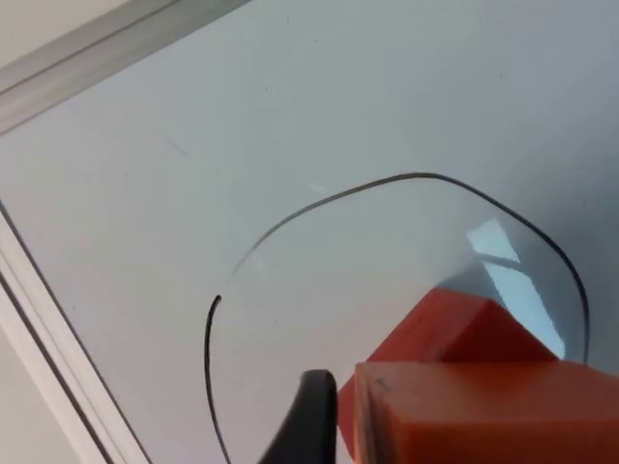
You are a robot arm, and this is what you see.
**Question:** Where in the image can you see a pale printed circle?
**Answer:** No pale printed circle in view, so I can't say.

**Question:** Give me the range from the camera to the circle located at (386,182).
**Answer:** 19.7 cm from the camera.

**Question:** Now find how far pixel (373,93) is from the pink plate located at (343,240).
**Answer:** I don't see the pink plate anywhere in the frame.

